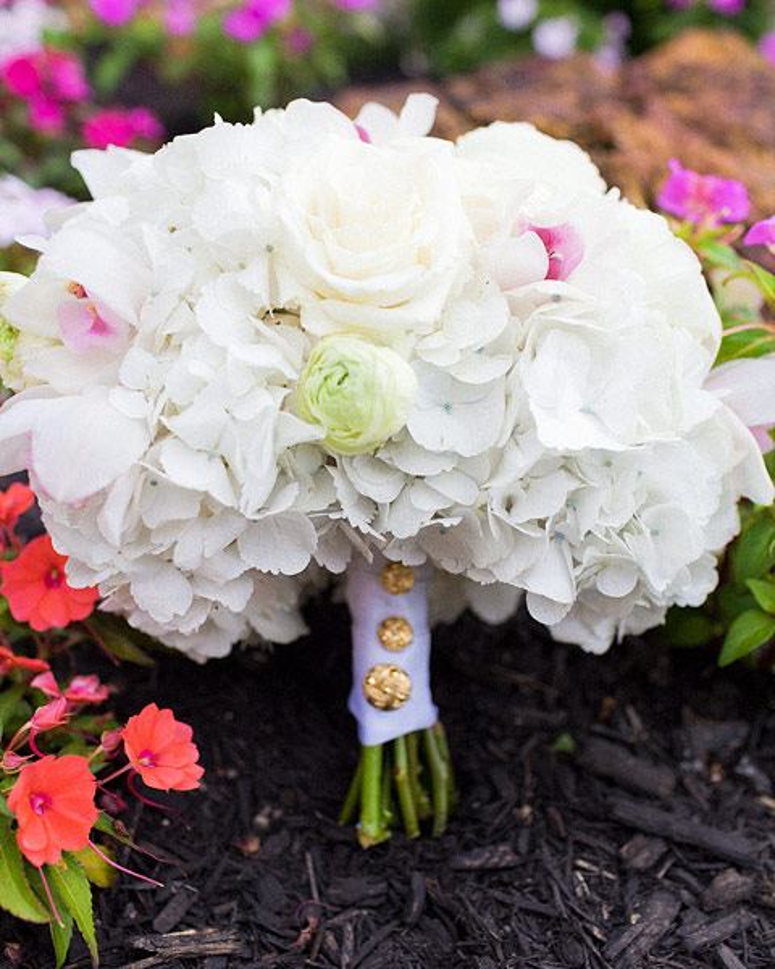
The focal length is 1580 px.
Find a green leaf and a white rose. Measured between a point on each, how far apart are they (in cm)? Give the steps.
Green leaf: at (76, 897), depth: about 68.0 cm
White rose: at (370, 238), depth: about 64.8 cm
Offset across the image: about 30.6 cm
Depth offset = 68.0 - 64.8 = 3.2 cm
Total distance = sqrt(offset across the image^2 + depth offset^2) = sqrt(30.6^2 + 3.2^2) = 30.8 cm
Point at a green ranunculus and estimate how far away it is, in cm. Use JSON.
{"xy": [356, 393], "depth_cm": 62.7}
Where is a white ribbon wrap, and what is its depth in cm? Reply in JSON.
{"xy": [377, 653], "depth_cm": 77.9}
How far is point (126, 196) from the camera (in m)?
0.728
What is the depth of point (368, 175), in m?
0.667
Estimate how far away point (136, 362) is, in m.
0.659
